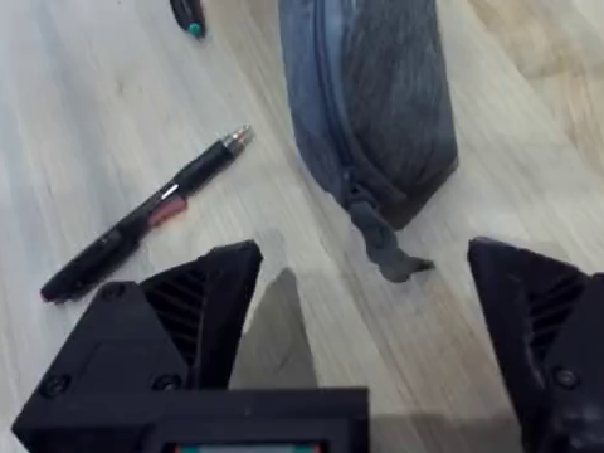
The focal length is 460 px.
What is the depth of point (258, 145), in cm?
26.4
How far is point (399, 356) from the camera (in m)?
0.219
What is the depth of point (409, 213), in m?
0.236
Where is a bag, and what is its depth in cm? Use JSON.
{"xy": [363, 49], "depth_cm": 17.6}
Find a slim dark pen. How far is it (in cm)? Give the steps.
Pixel: (111, 249)
Edges: (48, 301), (252, 133)
Size in pixels = sqrt((252 - 48)^2 + (301 - 133)^2) = 264 px
Actual size: about 14.3 cm
Depth = focal length * actual size / size in pixels = 460 * 14.3 / 264 = 24.9 cm
